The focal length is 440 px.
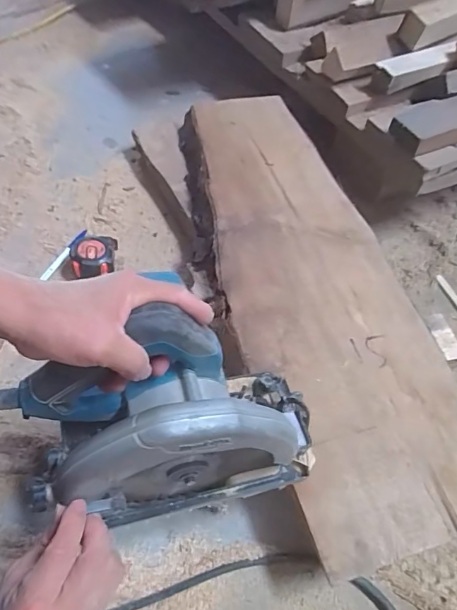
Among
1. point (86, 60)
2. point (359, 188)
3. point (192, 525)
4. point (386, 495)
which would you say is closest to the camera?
point (386, 495)

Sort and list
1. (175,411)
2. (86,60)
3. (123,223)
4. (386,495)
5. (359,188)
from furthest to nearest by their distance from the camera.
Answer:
(86,60)
(359,188)
(123,223)
(386,495)
(175,411)

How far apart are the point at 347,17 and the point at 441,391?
76.0 centimetres

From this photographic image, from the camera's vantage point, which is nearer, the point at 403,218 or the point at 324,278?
the point at 324,278

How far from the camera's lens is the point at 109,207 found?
31.12 inches

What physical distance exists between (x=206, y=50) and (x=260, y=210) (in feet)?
2.096

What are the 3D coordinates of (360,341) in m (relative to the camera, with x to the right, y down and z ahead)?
(0.163, 0.047, 0.540)

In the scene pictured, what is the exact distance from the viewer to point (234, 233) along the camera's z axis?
25.46 inches

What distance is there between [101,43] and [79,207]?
0.557m

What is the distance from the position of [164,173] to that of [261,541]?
0.600 m

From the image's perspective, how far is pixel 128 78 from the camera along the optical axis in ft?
3.521

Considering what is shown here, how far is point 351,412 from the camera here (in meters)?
0.487

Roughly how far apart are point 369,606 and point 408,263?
51.7 centimetres

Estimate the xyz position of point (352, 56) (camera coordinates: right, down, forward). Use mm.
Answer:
(202, -395, 779)

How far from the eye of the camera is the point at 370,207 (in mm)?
812

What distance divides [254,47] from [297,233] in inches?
19.27

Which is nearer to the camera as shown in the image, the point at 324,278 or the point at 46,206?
the point at 324,278

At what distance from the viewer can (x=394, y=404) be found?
493 millimetres

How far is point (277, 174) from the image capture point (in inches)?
28.53

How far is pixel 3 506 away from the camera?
18.89 inches

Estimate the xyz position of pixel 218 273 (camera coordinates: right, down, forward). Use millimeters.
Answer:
(-13, -39, 605)

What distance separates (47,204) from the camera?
0.786m
